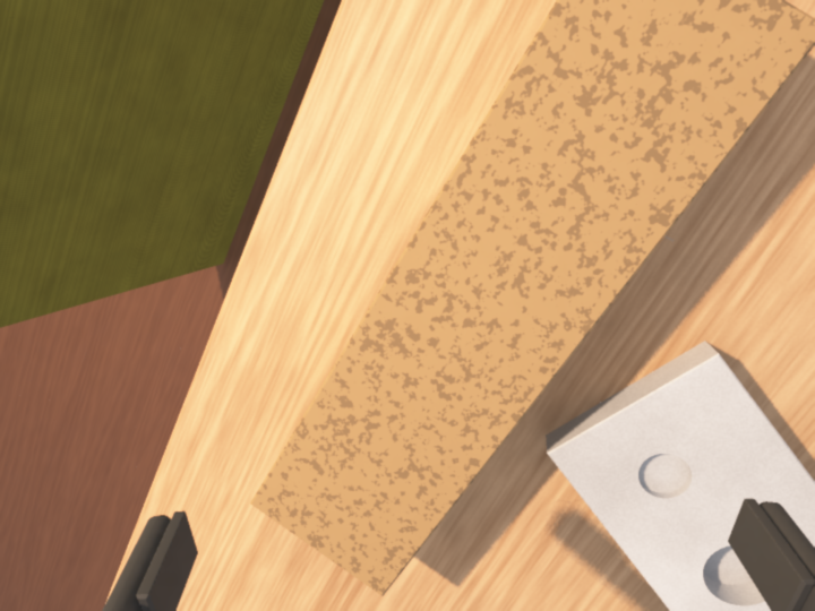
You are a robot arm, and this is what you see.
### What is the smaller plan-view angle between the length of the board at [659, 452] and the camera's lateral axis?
51°.

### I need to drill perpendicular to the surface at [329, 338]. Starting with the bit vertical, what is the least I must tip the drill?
0°.

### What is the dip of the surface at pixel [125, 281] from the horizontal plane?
90°.

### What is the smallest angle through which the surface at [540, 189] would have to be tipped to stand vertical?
90°.

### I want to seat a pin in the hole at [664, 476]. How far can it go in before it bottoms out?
0.003 meters.

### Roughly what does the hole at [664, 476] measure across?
0.016 meters.

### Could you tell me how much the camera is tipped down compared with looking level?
72°.

